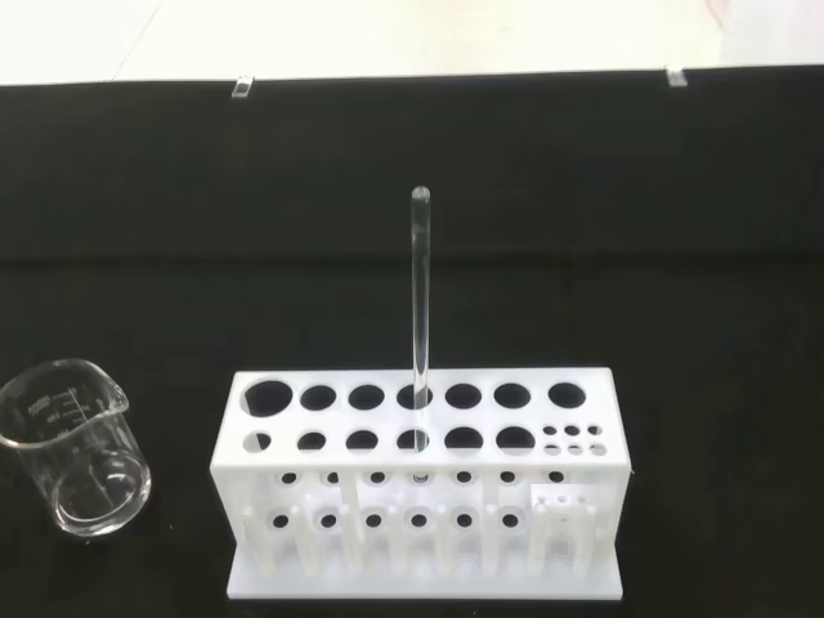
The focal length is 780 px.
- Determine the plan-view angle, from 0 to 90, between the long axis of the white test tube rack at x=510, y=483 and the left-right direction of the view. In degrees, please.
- 2 degrees
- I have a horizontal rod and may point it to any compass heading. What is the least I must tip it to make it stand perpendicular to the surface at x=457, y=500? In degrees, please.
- 90 degrees
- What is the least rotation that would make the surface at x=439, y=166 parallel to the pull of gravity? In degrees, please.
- 90 degrees
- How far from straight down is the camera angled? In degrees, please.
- 47 degrees
